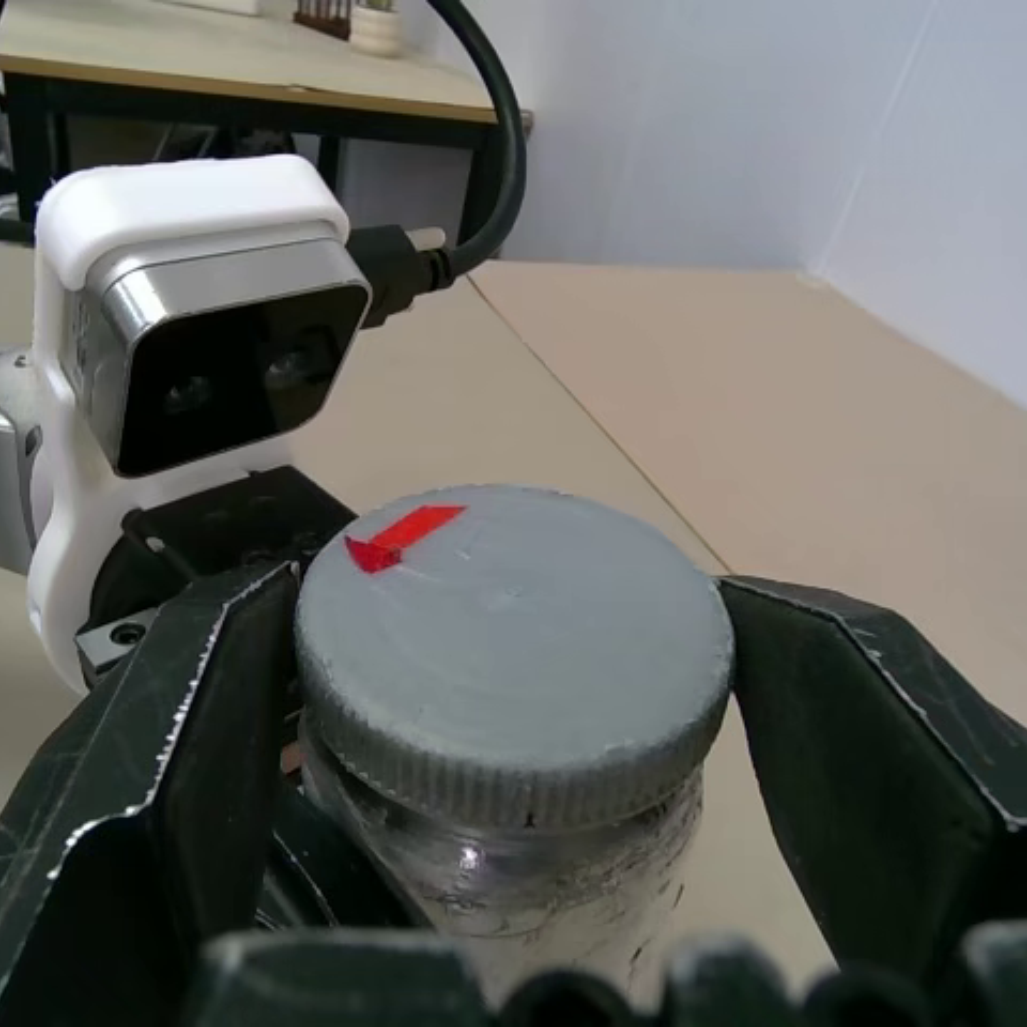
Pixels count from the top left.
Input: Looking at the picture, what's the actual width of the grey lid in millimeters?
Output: 46mm.
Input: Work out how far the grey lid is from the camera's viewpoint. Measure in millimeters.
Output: 87mm.
